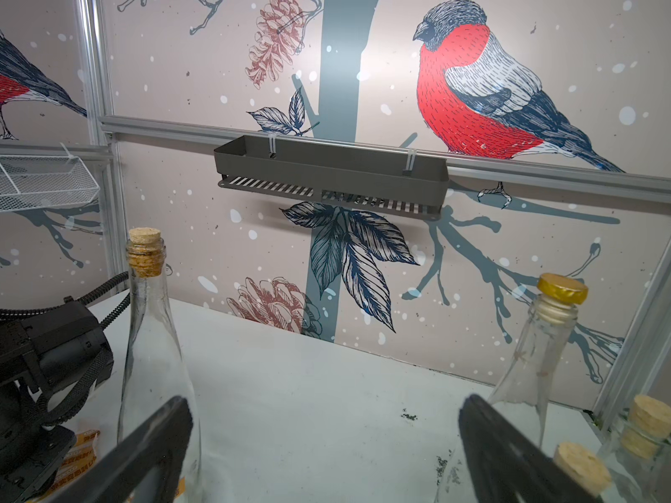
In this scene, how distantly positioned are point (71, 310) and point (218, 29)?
1.941 ft

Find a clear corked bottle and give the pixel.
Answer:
(152, 348)

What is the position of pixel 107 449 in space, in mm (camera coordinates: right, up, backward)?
(-321, -260, -387)

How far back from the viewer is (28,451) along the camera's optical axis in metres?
0.268

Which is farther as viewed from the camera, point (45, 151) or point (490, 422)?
point (45, 151)

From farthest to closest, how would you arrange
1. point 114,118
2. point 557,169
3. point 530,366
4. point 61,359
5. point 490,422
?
point 114,118 > point 557,169 > point 61,359 > point 530,366 > point 490,422

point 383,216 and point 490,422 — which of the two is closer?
point 490,422

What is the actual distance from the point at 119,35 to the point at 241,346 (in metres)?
0.725

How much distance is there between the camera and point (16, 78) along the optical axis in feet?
1.725

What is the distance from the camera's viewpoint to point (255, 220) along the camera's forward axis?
0.687 metres

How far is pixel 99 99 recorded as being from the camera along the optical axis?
2.143 ft

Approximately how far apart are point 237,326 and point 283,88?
520 mm

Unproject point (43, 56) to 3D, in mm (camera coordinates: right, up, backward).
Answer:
(-608, 378, -560)

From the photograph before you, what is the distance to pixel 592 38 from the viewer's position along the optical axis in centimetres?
46.4

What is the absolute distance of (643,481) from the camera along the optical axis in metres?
0.211

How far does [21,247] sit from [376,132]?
789 millimetres

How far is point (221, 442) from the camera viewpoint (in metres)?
0.421

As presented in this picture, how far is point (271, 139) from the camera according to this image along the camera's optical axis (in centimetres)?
56.6
